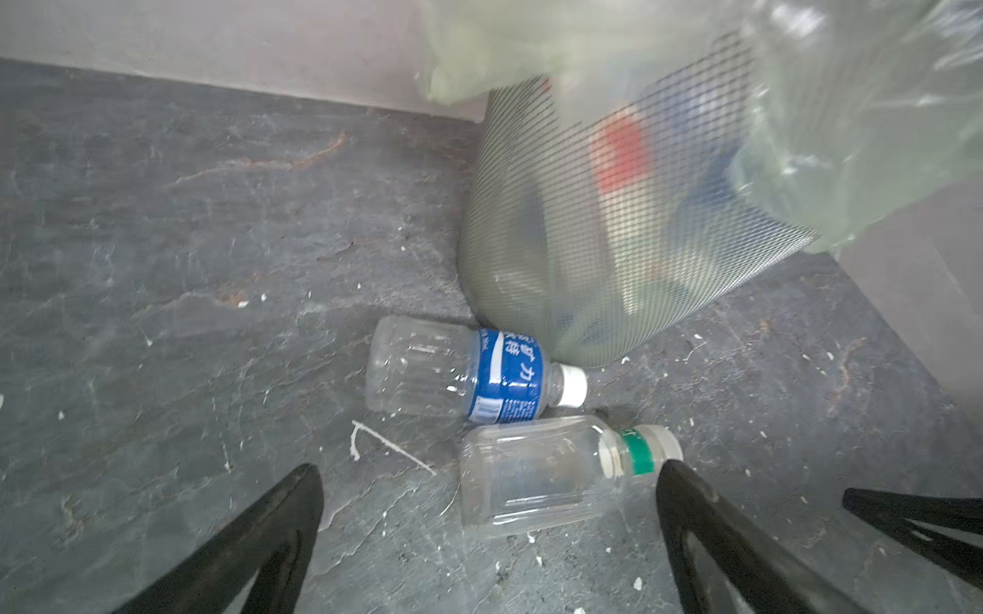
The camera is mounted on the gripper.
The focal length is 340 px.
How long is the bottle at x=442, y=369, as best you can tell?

6.3 inches

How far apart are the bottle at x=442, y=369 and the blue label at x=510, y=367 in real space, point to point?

1.8 inches

